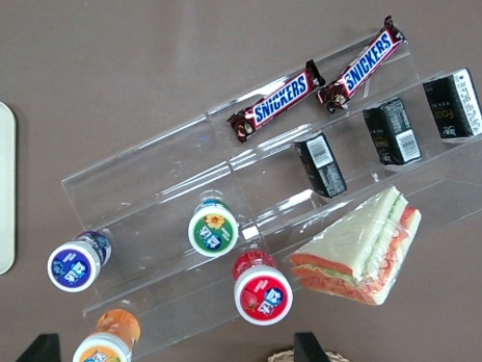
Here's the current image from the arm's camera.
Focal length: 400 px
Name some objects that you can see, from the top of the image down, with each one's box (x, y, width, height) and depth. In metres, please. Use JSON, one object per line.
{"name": "chocolate bar", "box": [317, 16, 89, 97], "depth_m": 0.536}
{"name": "chocolate bar", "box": [227, 59, 98, 84], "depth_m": 0.543}
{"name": "small black box", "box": [364, 98, 57, 67], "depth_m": 0.444}
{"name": "small black box", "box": [294, 133, 53, 66], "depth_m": 0.453}
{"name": "sandwich", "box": [290, 187, 131, 118], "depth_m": 0.359}
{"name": "small white bottle", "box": [48, 231, 63, 61], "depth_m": 0.442}

